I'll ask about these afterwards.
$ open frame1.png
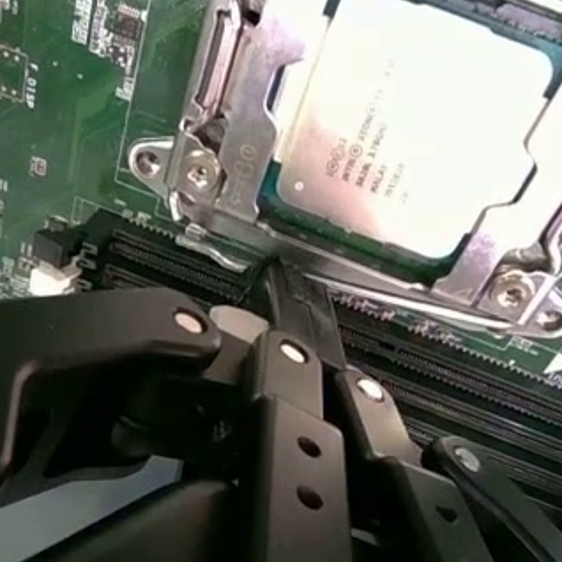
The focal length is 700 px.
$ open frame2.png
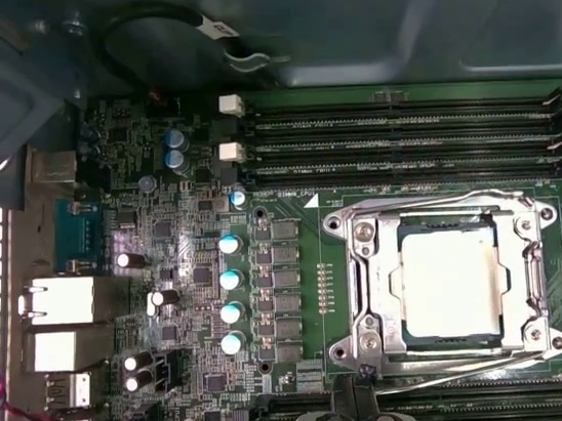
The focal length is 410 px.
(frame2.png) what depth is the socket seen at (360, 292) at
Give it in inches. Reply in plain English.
Maybe 6.9 inches.
